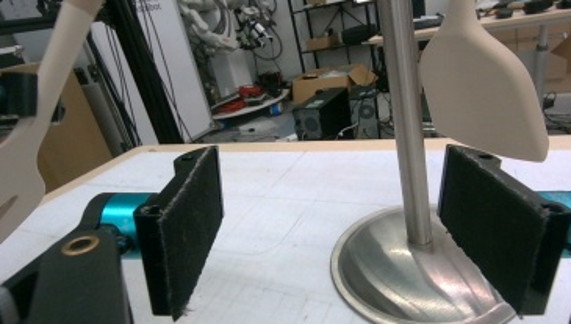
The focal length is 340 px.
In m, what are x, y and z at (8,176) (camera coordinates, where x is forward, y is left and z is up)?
(0.195, 0.156, -0.008)

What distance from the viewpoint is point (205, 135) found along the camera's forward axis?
9.253ft

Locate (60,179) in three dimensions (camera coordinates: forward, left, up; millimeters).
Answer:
(1868, 1216, -93)

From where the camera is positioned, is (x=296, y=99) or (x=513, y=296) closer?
(x=513, y=296)

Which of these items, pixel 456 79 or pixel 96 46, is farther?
pixel 96 46

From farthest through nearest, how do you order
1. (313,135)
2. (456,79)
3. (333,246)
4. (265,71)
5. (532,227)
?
(265,71) > (313,135) > (333,246) > (456,79) > (532,227)

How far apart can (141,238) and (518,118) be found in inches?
8.65

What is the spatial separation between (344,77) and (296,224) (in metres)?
2.327

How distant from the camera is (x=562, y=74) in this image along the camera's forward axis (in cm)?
203.0

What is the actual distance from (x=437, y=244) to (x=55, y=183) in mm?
2086

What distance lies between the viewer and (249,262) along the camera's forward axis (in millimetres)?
319

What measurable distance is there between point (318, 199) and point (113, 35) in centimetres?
148.7

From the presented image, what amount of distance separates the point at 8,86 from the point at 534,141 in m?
0.300

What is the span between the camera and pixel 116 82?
146.3 centimetres

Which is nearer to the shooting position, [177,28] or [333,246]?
[333,246]

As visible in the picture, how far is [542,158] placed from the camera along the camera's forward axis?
20.9 cm

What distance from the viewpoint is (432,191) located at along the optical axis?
0.351 m

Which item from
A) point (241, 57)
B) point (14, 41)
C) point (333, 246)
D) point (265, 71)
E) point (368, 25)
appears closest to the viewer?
point (333, 246)

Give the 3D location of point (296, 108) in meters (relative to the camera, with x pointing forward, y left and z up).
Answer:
(1.814, -0.060, 0.284)

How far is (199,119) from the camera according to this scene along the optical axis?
269.4 centimetres

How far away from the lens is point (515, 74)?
0.189 m

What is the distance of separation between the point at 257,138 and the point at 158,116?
1.084m

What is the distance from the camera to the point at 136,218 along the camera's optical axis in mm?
71
